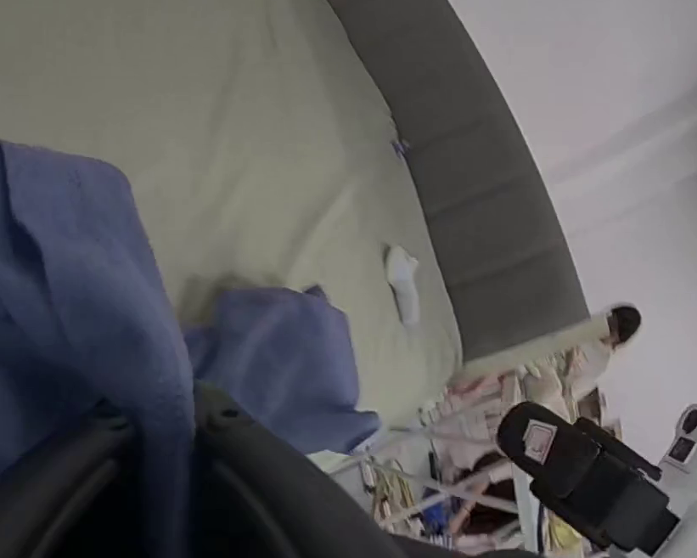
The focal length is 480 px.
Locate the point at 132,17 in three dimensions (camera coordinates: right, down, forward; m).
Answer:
(-0.206, -0.265, 0.399)

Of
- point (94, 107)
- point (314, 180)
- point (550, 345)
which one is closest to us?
point (94, 107)

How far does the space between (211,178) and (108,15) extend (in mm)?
194

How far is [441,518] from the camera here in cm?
188.8

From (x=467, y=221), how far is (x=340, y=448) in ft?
2.401

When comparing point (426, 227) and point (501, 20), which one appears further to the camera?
point (501, 20)

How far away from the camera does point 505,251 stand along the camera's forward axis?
1.013 m

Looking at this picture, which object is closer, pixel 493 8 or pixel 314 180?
pixel 314 180

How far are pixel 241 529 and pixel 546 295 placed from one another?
99.5 centimetres

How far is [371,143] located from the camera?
37.61 inches

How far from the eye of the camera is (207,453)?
89 millimetres

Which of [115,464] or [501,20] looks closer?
[115,464]

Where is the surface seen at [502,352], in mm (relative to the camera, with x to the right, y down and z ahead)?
(326, 157, 1003)

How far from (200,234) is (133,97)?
139 mm

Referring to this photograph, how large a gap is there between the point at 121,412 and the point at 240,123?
495 millimetres

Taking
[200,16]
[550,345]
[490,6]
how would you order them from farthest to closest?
[490,6]
[550,345]
[200,16]

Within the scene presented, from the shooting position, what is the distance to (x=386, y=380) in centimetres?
71.1

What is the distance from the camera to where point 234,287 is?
0.436m

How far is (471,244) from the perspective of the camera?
3.418ft

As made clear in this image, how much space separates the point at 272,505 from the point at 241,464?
1.2 centimetres

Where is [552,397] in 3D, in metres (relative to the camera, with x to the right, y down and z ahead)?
(0.434, 0.250, 0.967)

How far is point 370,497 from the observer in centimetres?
162.7

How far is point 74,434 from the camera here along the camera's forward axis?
78 mm
